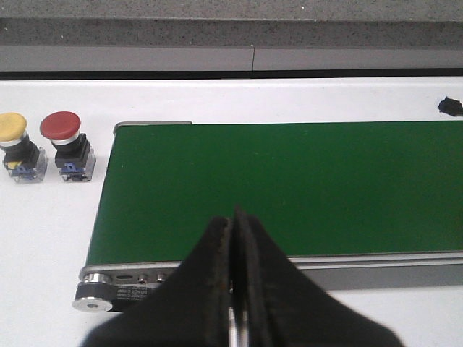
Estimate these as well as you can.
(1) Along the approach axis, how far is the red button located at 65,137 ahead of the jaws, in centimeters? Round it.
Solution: About 24 cm.
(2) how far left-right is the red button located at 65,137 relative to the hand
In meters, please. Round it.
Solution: Close to 0.16 m to the left.
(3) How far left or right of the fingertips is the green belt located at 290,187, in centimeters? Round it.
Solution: Something like 6 cm to the right.
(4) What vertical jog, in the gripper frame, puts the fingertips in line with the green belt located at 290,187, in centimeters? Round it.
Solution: Move the gripper 7 cm down.
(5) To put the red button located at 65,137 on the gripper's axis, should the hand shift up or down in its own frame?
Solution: The gripper should go down.
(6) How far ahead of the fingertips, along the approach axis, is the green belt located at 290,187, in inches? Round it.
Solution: Approximately 8 in.
